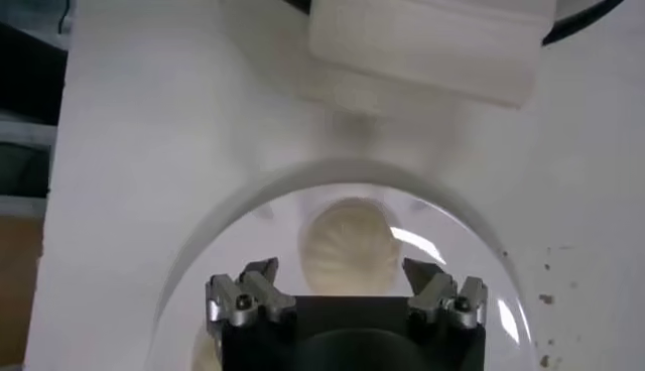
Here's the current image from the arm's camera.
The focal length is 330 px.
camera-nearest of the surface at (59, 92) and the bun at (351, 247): the bun at (351, 247)
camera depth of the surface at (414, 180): 303mm
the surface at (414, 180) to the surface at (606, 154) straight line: 197mm
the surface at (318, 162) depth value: 296mm
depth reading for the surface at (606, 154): 322mm
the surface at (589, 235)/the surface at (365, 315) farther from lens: the surface at (589, 235)
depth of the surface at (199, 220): 282mm
